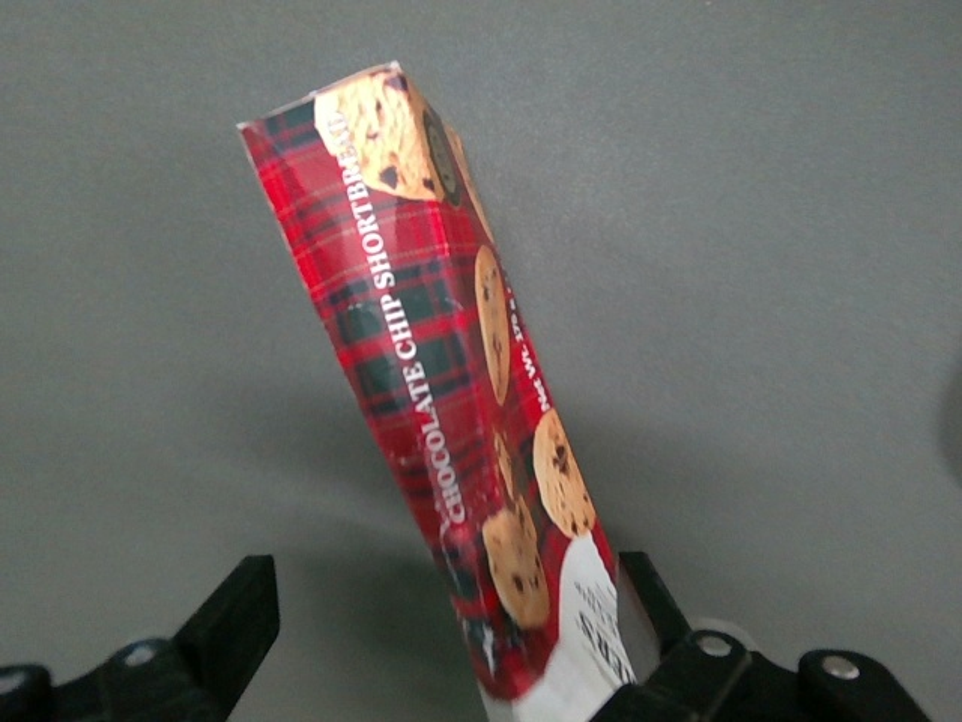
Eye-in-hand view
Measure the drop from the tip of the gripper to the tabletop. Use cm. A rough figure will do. The drop is 7 cm.
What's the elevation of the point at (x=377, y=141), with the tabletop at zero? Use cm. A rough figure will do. It's 9 cm up.
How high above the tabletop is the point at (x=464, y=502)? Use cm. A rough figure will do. It's 9 cm up.
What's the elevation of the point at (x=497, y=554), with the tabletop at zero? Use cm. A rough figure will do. It's 8 cm up.
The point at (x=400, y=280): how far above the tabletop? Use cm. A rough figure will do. It's 9 cm up.
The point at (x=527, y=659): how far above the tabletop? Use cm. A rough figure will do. Its height is 8 cm.
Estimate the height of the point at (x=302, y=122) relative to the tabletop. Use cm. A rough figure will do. Its height is 9 cm.
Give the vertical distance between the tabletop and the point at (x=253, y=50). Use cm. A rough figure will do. Its height is 0 cm.
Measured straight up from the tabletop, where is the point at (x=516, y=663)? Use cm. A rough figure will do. Its height is 9 cm.
